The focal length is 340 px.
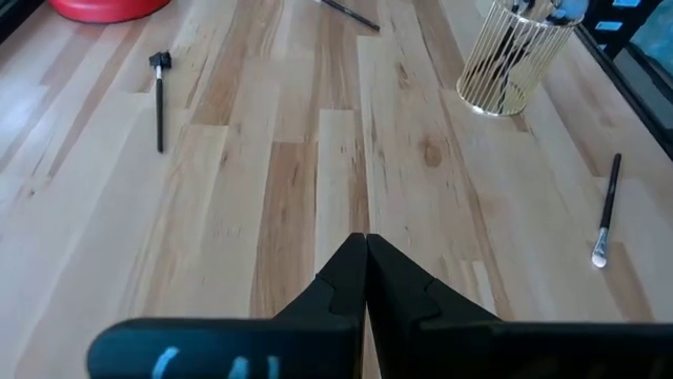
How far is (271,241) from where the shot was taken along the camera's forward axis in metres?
0.265

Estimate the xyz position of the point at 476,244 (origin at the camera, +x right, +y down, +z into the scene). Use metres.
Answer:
(0.112, 0.042, 0.275)

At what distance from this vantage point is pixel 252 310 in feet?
0.768

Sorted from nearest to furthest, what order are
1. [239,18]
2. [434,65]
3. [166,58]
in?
[166,58] → [434,65] → [239,18]

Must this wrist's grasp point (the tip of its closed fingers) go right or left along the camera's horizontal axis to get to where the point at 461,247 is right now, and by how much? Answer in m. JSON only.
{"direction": "right", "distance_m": 0.088}

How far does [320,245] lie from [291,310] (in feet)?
0.674

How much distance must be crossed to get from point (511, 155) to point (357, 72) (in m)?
0.192

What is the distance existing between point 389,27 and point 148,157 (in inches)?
13.55

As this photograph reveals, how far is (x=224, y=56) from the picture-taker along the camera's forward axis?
39.9 cm

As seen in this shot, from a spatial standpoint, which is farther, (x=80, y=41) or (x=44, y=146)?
(x=80, y=41)

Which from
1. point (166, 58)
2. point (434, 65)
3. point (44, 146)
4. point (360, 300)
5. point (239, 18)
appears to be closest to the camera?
point (360, 300)

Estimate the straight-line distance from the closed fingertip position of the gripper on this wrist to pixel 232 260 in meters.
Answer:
0.172

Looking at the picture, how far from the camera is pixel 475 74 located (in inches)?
14.19

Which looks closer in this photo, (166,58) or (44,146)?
(44,146)

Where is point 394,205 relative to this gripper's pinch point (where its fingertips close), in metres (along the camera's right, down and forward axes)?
(0.038, -0.008, 0.182)

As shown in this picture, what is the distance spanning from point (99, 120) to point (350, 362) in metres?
0.382

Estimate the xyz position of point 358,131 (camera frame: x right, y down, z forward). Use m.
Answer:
(0.019, -0.062, 0.341)

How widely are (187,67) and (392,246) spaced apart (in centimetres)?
37.5

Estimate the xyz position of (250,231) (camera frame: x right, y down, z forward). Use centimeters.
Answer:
(-6.9, 3.0, 26.9)

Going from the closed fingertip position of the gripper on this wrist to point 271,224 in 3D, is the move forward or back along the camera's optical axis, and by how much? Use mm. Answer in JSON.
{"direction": "forward", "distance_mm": 164}

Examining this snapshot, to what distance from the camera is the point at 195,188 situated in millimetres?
289

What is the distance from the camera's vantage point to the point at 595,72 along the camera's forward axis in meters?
0.430

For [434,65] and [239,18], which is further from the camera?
[239,18]

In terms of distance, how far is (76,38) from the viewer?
39.9 cm

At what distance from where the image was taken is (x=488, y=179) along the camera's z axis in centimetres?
31.5

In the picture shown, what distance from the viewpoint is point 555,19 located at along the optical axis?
28.9 cm

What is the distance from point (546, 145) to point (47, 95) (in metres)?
0.509
